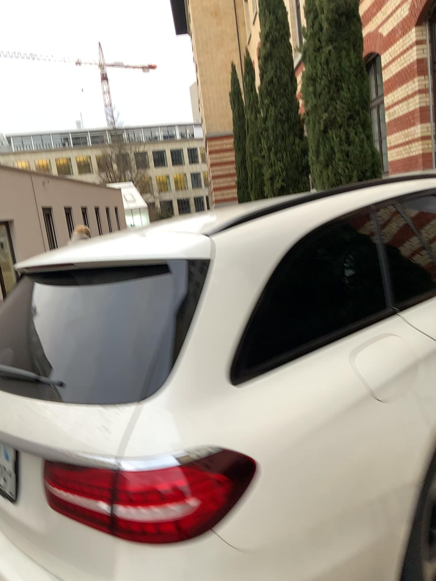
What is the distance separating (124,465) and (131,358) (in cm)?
25

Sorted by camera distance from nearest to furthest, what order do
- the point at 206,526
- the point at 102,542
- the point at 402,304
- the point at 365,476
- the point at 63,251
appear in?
1. the point at 206,526
2. the point at 102,542
3. the point at 365,476
4. the point at 63,251
5. the point at 402,304

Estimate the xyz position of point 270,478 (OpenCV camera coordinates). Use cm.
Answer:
(11, 42, 104)

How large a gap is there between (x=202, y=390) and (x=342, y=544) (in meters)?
0.50

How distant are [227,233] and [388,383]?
611 millimetres

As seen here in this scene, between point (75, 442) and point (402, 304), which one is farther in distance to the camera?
point (402, 304)

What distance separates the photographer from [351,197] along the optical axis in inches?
67.3

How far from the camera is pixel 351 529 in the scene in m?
1.15

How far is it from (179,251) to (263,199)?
613 millimetres

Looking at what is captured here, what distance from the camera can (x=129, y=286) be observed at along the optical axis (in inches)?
51.1

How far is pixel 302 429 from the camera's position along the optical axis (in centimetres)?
112

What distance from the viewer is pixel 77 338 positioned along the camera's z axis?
127cm

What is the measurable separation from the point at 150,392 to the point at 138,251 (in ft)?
1.38

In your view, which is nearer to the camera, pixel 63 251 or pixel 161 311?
pixel 161 311

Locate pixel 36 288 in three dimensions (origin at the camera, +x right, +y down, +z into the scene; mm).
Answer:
(-625, 14, 1668)

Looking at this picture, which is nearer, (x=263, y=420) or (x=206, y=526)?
(x=206, y=526)

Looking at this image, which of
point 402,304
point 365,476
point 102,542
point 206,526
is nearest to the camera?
point 206,526

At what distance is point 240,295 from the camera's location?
4.15 feet

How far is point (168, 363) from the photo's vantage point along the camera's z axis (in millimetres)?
1111

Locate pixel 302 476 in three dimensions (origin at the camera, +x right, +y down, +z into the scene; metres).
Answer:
(0.19, 0.43, 1.08)

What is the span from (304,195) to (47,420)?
1087 mm

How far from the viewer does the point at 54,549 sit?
120 cm

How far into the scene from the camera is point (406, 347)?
1.46 meters
